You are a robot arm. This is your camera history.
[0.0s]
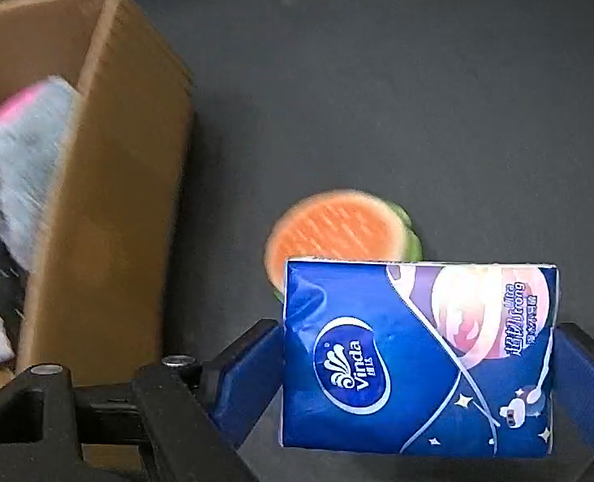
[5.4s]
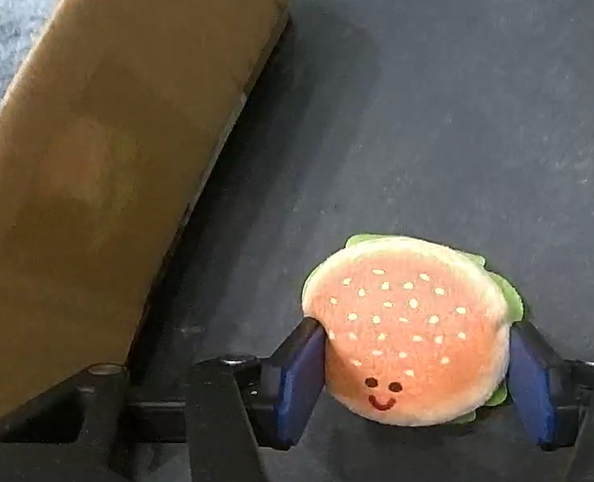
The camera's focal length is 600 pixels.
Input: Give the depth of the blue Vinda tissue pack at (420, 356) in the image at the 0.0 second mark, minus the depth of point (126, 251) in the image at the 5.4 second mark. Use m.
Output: -0.044 meters
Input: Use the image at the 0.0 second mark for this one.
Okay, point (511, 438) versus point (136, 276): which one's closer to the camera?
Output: point (511, 438)
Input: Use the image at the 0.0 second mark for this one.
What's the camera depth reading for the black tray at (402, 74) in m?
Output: 0.289 meters
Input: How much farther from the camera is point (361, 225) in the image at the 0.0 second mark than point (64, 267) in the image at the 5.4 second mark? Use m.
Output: 0.081 meters
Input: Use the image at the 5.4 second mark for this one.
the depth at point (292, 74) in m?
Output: 0.214 meters
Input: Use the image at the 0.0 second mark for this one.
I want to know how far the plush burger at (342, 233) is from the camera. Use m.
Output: 0.238 meters
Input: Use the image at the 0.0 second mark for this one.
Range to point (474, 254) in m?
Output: 0.250 meters
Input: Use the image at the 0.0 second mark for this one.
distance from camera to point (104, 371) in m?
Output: 0.224 meters
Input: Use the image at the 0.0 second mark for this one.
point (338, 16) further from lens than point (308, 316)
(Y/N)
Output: Y
